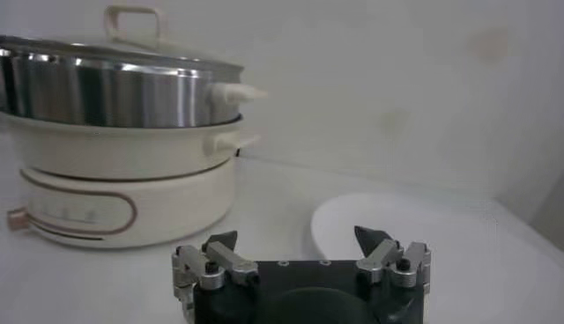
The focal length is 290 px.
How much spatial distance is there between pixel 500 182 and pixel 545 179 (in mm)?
93

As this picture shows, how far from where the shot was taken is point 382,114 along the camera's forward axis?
663 millimetres

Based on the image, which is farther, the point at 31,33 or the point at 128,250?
the point at 31,33

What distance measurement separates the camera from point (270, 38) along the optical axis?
673 mm

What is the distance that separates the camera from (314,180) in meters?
0.64

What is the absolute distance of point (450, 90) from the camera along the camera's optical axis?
62.8 cm

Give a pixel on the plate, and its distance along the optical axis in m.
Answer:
[423, 229], 0.470 m

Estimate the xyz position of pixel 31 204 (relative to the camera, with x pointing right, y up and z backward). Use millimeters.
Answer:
(-288, -42, -327)

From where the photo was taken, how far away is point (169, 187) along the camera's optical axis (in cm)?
32.9

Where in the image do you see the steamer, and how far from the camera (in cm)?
(106, 97), 27.4 cm

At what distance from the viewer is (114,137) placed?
287mm

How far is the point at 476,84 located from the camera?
0.62 metres

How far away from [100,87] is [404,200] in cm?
48.6

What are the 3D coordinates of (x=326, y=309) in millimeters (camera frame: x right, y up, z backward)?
(18, -61, -124)

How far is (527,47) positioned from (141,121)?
28.90 inches

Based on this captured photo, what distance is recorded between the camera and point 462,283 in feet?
1.14

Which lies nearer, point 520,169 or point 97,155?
point 97,155

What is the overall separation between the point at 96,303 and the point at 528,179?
83.0 cm

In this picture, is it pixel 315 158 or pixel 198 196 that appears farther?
pixel 315 158
